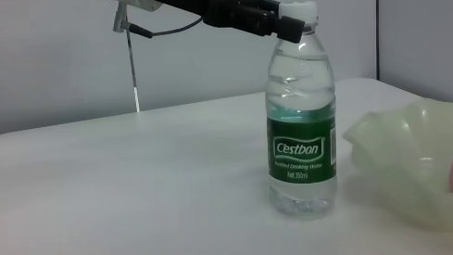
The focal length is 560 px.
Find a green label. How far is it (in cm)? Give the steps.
Location: (301, 146)
Edge pixels: (269, 151), (335, 150)
Span in the image = √((335 - 269)² + (151 - 150)²) = 66 px
Real span ≈ 5.5 cm
Depth = focal length · real span / span in the image = 560 · 5.5 / 66 = 46.7 cm
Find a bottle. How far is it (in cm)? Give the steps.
Location: (301, 86)
Edge pixels: (298, 3), (303, 216)
Span in the image = √((303 - 298)² + (216 - 3)²) = 213 px
Real span ≈ 17.9 cm
Depth = focal length · real span / span in the image = 560 · 17.9 / 213 = 47.1 cm
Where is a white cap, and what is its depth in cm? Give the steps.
Location: (298, 10)
Edge pixels: (279, 12), (317, 12)
Span in the image = 317 - 279 = 38 px
Real span ≈ 3.0 cm
Depth = focal length · real span / span in the image = 560 · 3.0 / 38 = 44.2 cm
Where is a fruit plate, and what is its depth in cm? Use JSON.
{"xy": [406, 146], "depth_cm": 55.7}
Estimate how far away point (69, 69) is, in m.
0.83
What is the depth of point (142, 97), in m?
0.87
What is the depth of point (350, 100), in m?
0.82
